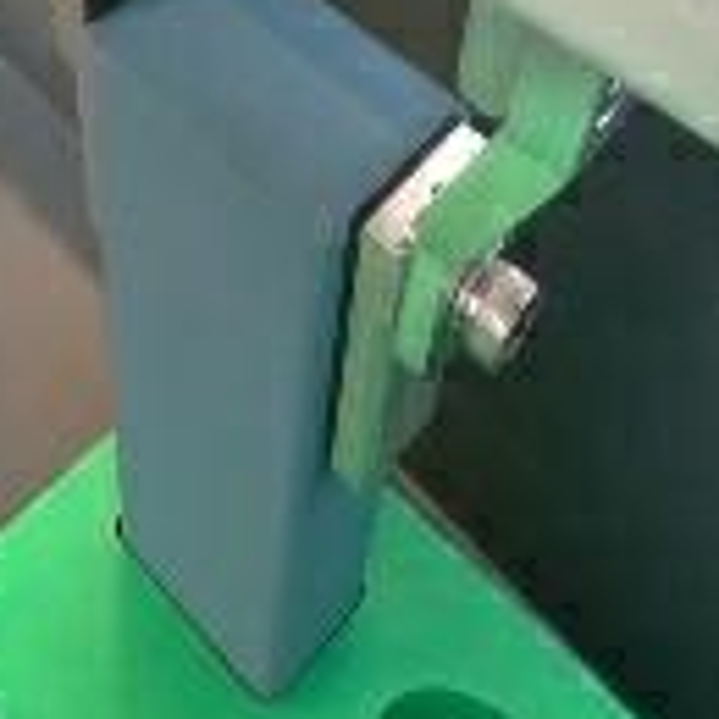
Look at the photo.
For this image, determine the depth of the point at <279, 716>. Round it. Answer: 18 cm
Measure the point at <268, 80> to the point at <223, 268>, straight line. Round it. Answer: 2 cm
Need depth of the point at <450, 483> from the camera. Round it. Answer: 27 cm
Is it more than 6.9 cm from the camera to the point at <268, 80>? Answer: yes
